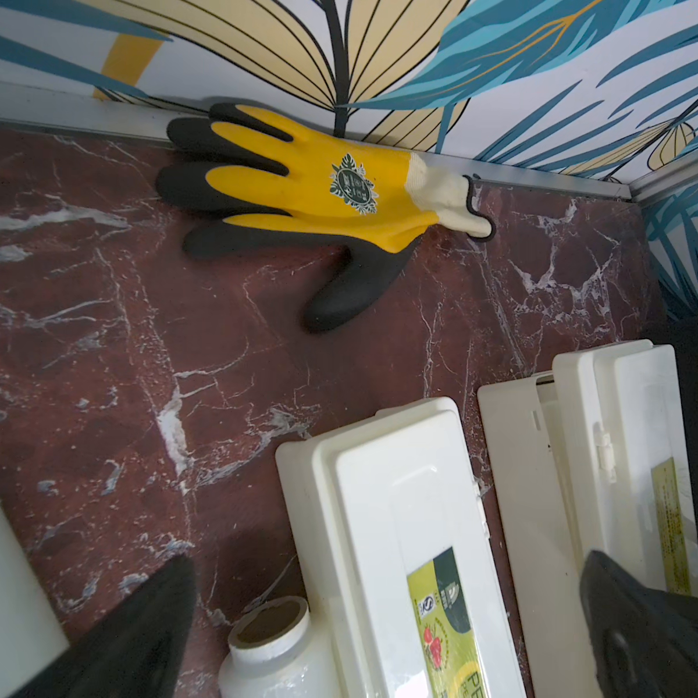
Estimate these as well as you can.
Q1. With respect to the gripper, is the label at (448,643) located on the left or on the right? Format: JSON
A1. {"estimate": "right"}

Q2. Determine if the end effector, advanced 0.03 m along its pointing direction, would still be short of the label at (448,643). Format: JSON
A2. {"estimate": true}

